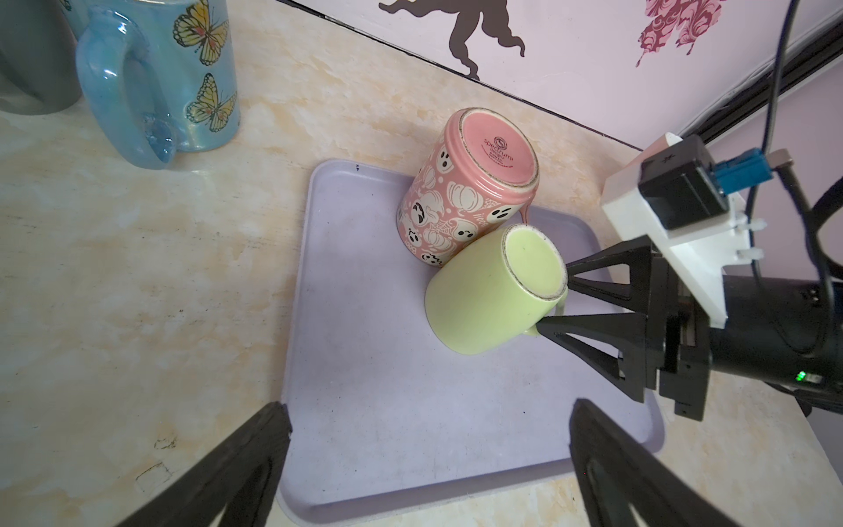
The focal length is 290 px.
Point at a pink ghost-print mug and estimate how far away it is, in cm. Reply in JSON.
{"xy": [475, 182], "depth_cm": 20.5}
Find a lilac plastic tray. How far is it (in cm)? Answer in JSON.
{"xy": [423, 425], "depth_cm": 22.6}
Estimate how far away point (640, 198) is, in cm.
14.8
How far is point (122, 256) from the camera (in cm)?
19.7
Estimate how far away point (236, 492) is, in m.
0.08
